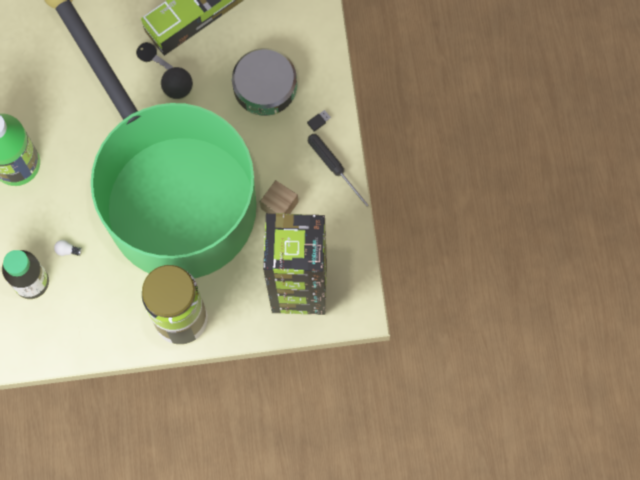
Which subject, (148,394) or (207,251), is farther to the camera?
(148,394)

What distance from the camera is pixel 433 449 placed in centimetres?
254.9

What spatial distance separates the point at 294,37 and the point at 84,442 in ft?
2.931

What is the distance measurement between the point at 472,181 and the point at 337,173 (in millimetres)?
767

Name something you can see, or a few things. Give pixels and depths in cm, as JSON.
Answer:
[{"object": "key", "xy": [150, 54], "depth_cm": 201.6}, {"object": "cube", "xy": [279, 199], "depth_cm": 192.4}]

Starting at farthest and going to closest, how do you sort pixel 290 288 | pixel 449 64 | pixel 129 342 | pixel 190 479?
pixel 449 64, pixel 190 479, pixel 129 342, pixel 290 288

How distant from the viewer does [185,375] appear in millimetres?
2591

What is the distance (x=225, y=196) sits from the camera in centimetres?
195.8

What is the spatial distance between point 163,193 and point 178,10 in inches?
9.59

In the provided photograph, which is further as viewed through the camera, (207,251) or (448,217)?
(448,217)

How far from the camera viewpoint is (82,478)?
8.347ft

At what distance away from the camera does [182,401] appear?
257.8 centimetres

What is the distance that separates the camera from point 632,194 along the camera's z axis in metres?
2.669

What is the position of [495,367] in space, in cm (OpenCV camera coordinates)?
(30.0, 21.8, 258.7)

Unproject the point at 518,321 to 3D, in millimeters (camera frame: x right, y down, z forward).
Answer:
(342, 140, 2608)

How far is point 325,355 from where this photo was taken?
2.597m

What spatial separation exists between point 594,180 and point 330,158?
86.0cm

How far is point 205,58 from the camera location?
2017 mm
